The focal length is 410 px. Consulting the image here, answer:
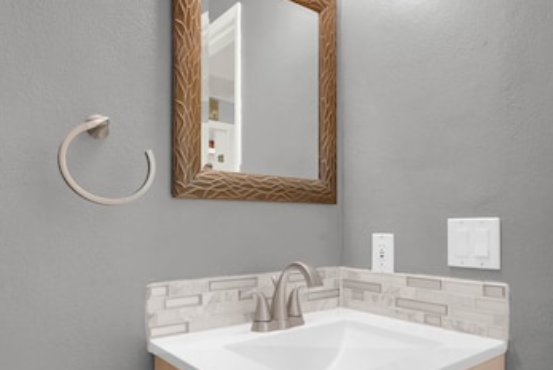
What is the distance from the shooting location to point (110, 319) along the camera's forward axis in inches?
34.1

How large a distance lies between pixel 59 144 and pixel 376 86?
2.93 feet

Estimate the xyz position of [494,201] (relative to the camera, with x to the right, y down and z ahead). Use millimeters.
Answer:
(522, 47, 1015)

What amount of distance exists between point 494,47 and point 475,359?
730 millimetres

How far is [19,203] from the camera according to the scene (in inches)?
31.1

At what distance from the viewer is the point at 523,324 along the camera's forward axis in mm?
938

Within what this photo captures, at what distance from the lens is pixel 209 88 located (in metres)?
1.07

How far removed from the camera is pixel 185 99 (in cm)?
102

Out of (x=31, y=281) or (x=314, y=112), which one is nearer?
(x=31, y=281)

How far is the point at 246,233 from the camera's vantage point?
1.12m

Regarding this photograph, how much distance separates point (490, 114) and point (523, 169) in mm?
159

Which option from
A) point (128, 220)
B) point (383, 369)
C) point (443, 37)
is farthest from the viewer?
point (443, 37)

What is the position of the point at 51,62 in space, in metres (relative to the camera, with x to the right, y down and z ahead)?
(-0.46, -0.25, 0.86)

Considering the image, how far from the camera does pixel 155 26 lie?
39.9 inches

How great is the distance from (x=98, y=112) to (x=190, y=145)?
22cm

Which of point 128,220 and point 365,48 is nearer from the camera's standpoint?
point 128,220

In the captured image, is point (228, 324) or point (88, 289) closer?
point (88, 289)

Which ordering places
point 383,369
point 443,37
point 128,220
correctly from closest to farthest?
point 383,369 → point 128,220 → point 443,37

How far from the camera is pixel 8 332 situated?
0.75m

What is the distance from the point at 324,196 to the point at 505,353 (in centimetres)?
63

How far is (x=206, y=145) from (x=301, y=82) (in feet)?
1.39

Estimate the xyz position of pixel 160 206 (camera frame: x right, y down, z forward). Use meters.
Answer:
(-0.28, 0.06, 0.97)

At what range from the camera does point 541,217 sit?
944 mm
